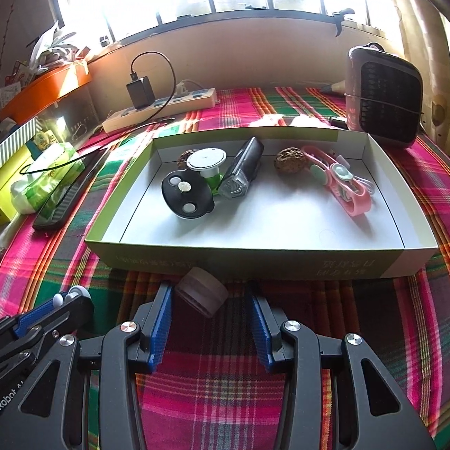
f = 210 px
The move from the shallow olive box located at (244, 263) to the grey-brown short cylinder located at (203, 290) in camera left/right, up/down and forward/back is 0.022 m to the left, 0.014 m down and 0.004 m back.
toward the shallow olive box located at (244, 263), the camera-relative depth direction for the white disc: closer
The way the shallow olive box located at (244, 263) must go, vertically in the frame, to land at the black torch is up.
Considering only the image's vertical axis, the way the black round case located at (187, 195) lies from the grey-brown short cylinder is up.
